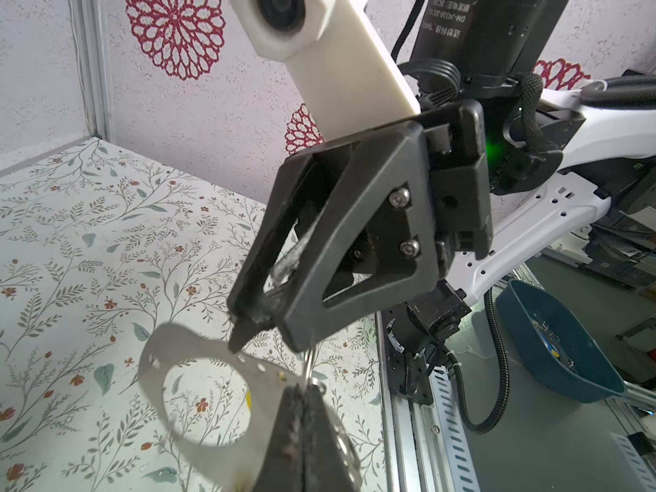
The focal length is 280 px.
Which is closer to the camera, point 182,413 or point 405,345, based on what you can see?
point 182,413

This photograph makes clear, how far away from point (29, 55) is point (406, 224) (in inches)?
29.26

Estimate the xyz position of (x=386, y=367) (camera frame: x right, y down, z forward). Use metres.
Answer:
(0.094, 0.188, 0.470)

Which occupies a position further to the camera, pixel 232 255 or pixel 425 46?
pixel 232 255

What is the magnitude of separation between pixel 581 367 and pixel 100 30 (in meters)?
1.221

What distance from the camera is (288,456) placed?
6.6 centimetres

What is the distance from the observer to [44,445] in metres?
0.238

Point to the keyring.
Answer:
(186, 345)

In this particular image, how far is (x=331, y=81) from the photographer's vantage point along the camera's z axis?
117 mm

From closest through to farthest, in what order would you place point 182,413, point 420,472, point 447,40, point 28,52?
1. point 447,40
2. point 182,413
3. point 420,472
4. point 28,52

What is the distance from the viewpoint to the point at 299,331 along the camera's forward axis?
0.086 metres

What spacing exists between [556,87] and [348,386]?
62.9cm

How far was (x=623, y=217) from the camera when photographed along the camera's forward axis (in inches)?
14.14

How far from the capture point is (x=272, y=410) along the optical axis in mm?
346

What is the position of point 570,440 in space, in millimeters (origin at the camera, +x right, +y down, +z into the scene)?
(411, 310, 518)

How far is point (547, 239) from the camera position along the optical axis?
382mm

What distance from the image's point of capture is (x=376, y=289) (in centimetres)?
10.9
